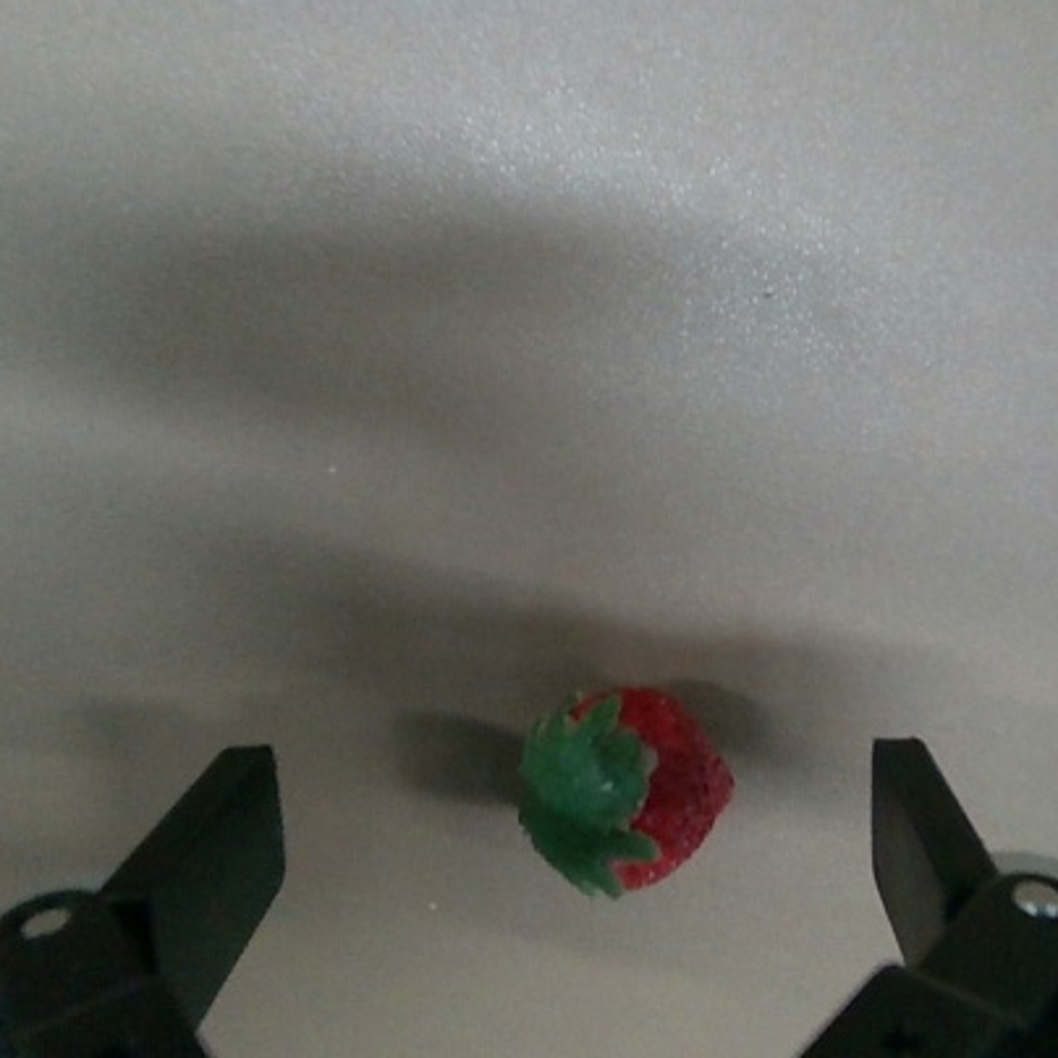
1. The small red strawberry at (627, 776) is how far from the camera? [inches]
6.4 inches
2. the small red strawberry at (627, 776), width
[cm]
3.3 centimetres
